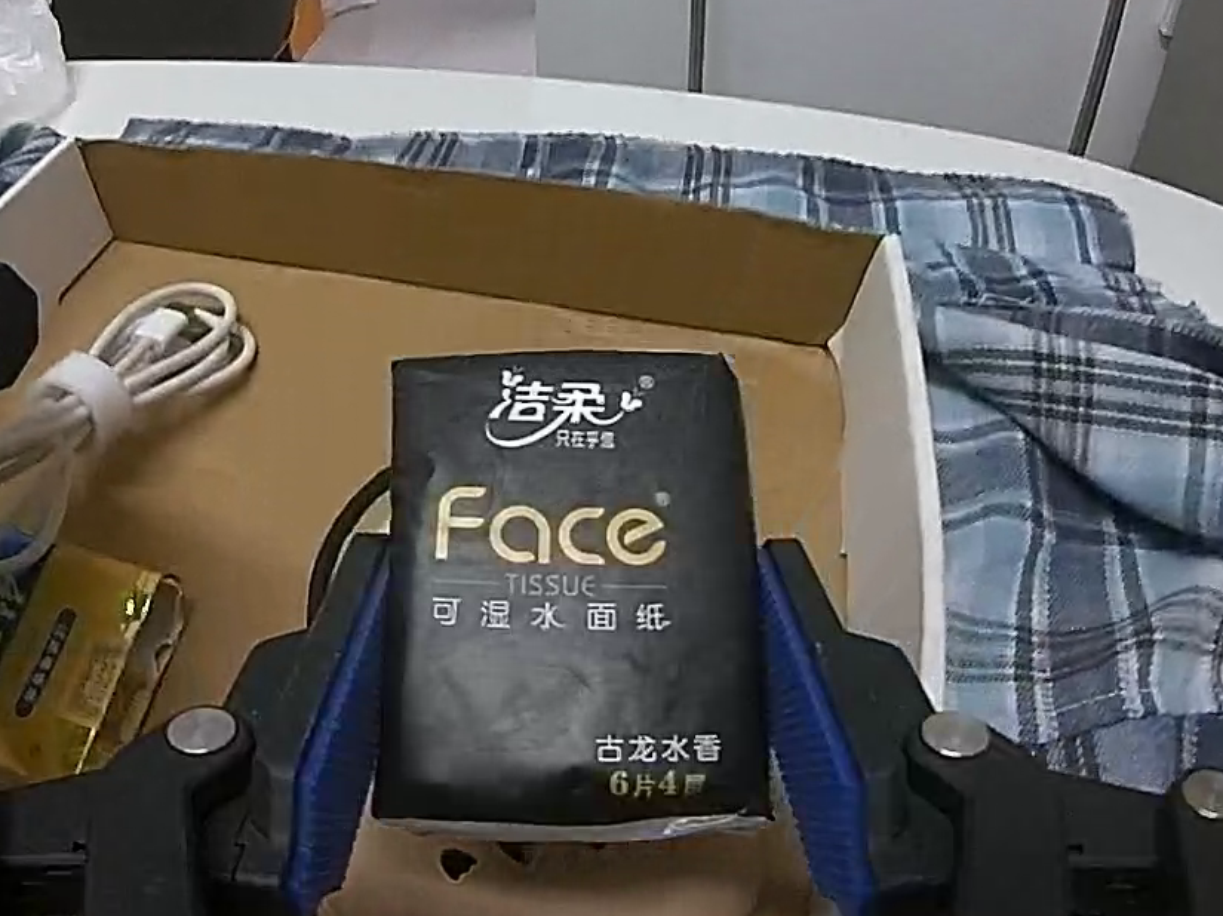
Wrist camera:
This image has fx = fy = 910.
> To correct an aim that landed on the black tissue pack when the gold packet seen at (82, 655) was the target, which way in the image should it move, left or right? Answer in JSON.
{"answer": "left"}
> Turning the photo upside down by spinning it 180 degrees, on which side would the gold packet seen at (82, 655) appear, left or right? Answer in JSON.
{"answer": "right"}
